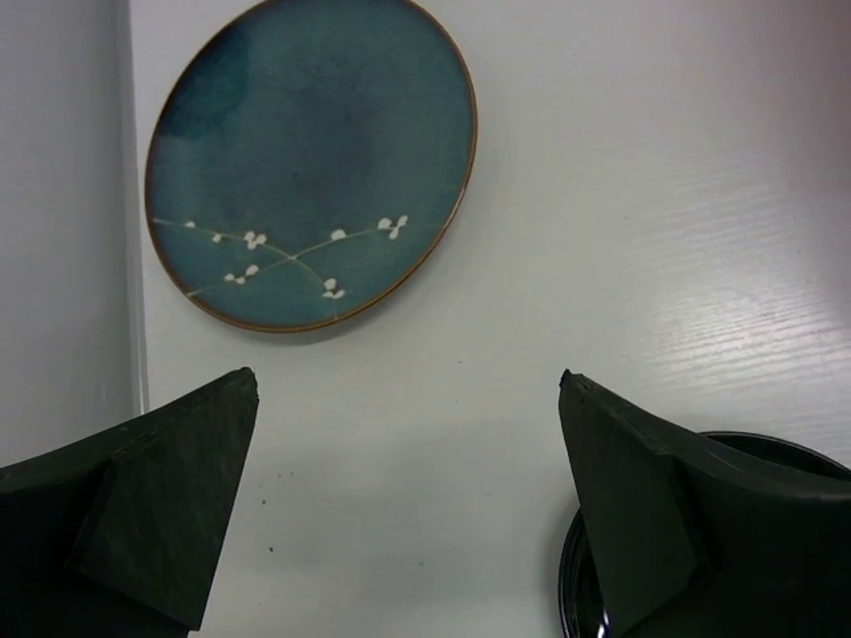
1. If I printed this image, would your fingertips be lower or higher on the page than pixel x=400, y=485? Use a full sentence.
In the image, the fingertips appear higher than pixel x=400, y=485.
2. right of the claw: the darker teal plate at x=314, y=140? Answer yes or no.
no
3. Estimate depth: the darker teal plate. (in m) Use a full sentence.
The photo places the darker teal plate at a depth of 0.322 m.
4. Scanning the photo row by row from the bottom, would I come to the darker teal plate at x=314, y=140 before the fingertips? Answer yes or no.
No.
